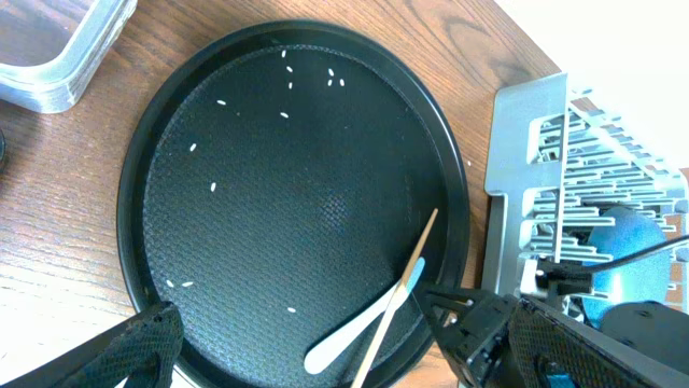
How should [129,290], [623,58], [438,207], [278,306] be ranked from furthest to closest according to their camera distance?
[623,58], [438,207], [278,306], [129,290]

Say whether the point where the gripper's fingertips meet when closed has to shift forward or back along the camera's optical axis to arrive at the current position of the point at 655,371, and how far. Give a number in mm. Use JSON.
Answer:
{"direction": "back", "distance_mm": 37}

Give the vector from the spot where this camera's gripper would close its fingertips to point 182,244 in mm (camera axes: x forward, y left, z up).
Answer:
(172, 125, -4)

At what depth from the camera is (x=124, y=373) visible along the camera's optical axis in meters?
0.072

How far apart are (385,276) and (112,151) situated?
27.0 centimetres

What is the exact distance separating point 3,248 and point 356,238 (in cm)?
26.4

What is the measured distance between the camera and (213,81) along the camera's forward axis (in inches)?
11.31

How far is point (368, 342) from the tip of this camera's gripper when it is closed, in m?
0.282

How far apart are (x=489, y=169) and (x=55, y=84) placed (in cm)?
46.8

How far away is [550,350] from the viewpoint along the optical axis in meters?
0.079

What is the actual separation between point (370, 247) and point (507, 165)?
237 mm

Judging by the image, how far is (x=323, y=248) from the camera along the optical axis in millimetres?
334

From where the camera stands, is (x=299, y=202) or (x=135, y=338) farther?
(x=299, y=202)

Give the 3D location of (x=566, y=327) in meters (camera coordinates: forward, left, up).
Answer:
(0.074, -0.047, -0.028)

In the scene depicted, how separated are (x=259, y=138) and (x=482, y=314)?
23.4 cm

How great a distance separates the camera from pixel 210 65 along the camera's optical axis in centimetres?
28.0

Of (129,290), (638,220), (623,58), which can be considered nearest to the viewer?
(129,290)

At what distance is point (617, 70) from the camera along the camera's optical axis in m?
0.603

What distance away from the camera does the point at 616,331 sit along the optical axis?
18.2cm

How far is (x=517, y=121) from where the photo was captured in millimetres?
479

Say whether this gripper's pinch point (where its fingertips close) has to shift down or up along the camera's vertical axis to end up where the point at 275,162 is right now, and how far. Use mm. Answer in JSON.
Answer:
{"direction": "up", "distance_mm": 63}

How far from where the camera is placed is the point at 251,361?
28.9 cm

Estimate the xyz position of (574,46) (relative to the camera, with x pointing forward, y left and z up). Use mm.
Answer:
(575, -377, 246)

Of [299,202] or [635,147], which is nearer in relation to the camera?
[299,202]

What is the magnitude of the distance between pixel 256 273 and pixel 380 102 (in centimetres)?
21.9

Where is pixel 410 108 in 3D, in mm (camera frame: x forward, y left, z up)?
(404, -73, 100)
